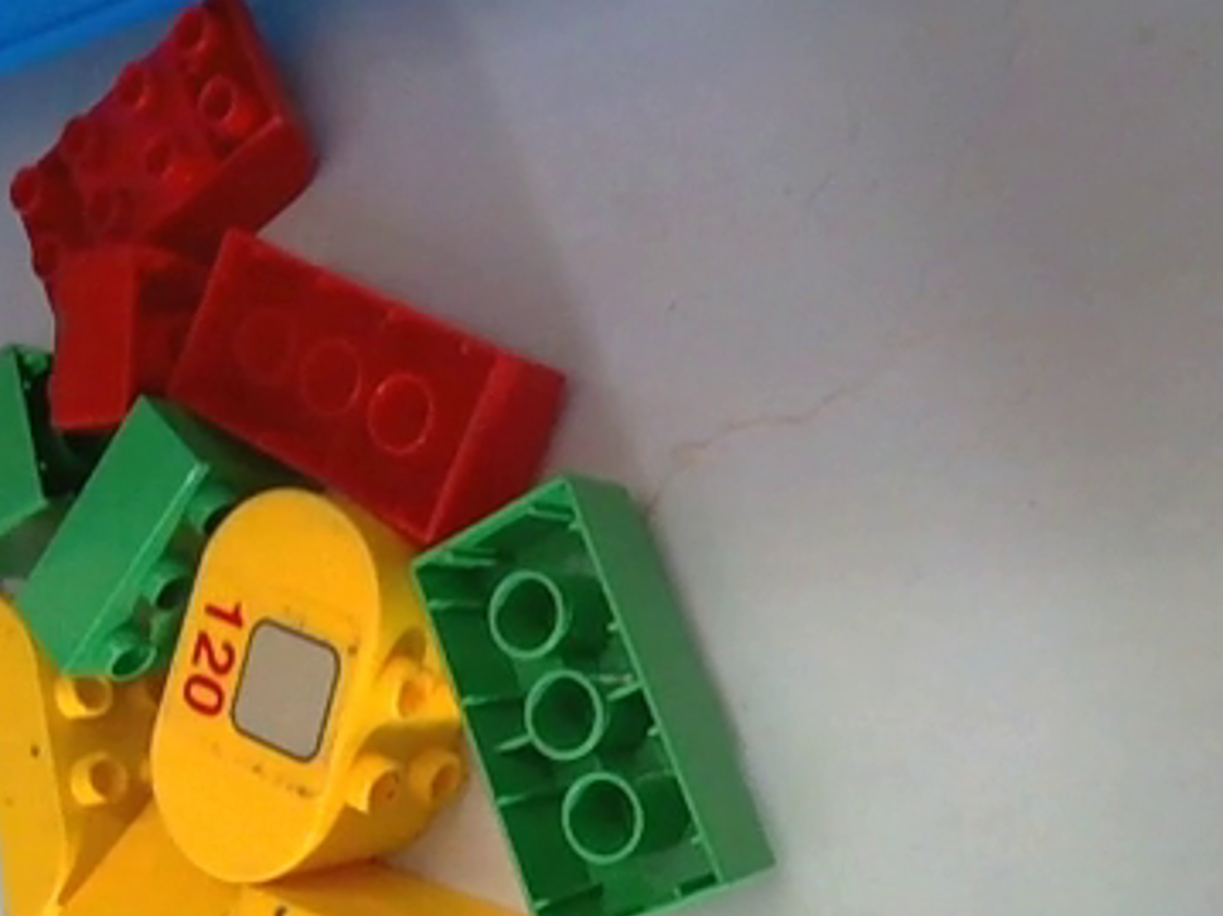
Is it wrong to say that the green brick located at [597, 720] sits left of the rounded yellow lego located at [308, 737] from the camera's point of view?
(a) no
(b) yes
(b)

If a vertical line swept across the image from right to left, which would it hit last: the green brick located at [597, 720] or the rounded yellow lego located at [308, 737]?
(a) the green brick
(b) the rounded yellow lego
(b)

